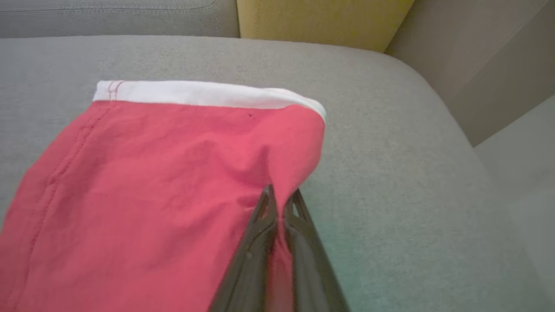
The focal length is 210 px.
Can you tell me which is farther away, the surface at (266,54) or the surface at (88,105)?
the surface at (266,54)
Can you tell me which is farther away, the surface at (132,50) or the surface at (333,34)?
the surface at (333,34)
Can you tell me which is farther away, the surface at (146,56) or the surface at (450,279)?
the surface at (146,56)
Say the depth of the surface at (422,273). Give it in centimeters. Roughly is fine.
17 centimetres
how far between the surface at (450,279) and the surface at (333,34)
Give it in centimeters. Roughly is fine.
41 centimetres
